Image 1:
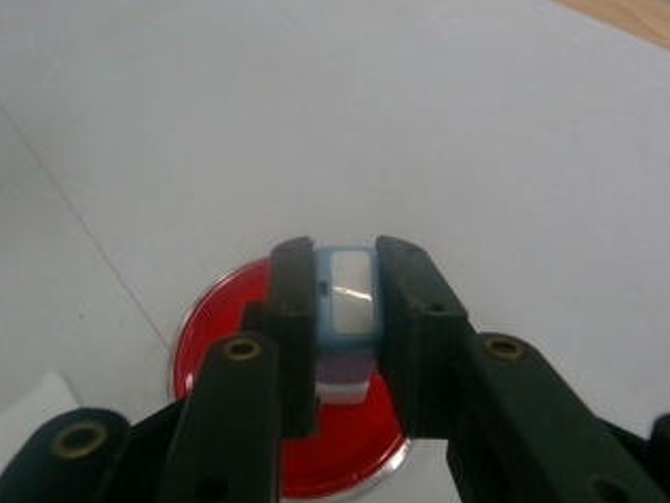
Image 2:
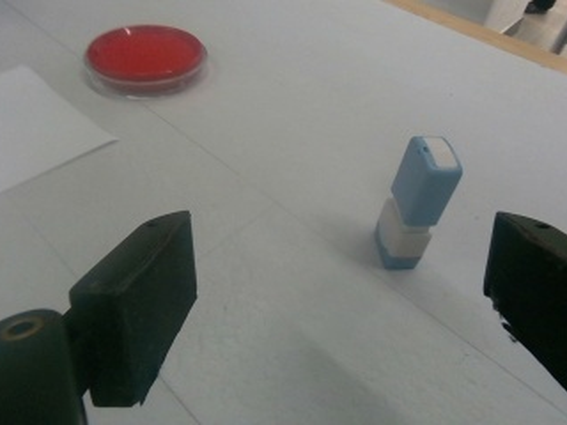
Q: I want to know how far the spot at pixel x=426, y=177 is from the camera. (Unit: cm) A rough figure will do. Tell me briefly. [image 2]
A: Close to 14 centimeters.
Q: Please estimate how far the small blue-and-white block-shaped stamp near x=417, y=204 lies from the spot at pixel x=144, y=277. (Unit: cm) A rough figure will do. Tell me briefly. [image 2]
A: ~11 centimeters
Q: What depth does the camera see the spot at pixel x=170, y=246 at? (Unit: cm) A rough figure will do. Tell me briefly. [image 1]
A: 18 centimeters or so.
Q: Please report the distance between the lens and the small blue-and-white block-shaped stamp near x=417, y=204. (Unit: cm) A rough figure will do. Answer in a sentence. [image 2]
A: The depth is 15 centimeters.
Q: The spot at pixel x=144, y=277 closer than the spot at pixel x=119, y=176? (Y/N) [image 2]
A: Y
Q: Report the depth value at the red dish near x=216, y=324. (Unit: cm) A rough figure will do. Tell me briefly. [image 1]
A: Somewhere near 14 centimeters.
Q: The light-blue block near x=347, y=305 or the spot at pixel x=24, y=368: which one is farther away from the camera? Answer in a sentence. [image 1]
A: The spot at pixel x=24, y=368 is further away.
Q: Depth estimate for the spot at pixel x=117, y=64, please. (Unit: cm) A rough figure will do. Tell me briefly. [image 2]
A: Maybe 26 centimeters.
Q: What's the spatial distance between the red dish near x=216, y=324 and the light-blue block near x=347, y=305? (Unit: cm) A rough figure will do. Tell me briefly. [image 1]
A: Approximately 7 centimeters.
